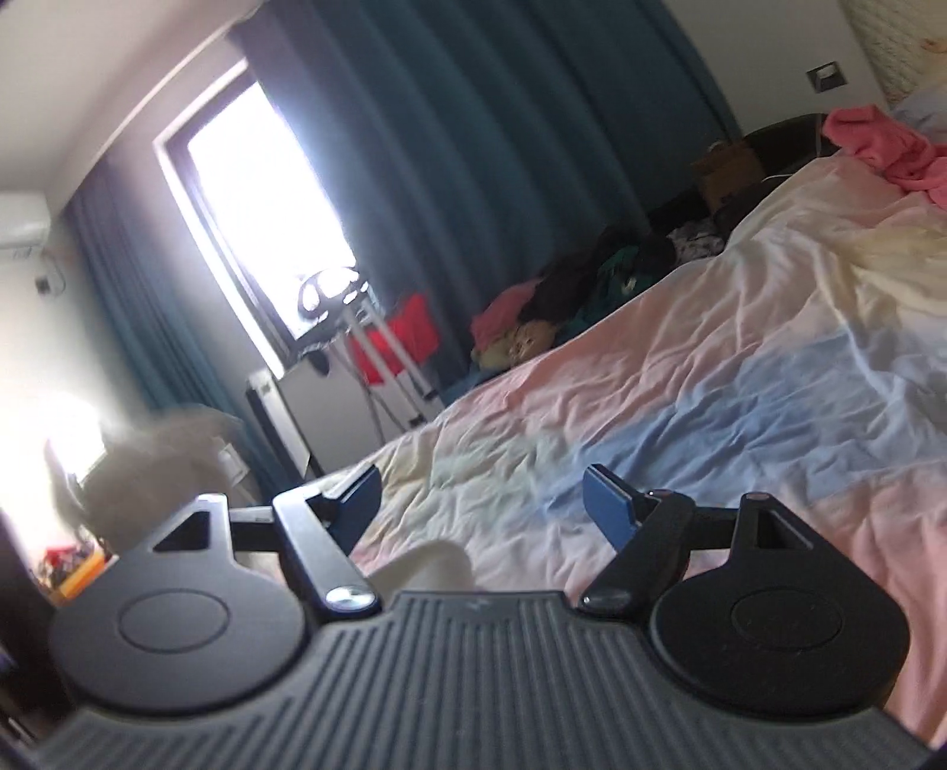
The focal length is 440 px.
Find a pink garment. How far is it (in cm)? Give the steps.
Position in the image: (498, 319)
Endpoints: (475, 340), (538, 281)
Size in pixels = sqrt((538 - 475)**2 + (340 - 281)**2) = 86 px
Actual size ~ 32.7 cm
Distance from the camera = focal length * actual size / size in pixels = 440 * 32.7 / 86 = 167.3 cm
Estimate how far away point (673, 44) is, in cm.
141.3
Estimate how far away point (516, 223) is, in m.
1.715
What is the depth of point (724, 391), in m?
0.421
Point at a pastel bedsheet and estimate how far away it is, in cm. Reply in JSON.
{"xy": [787, 365], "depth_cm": 38.8}
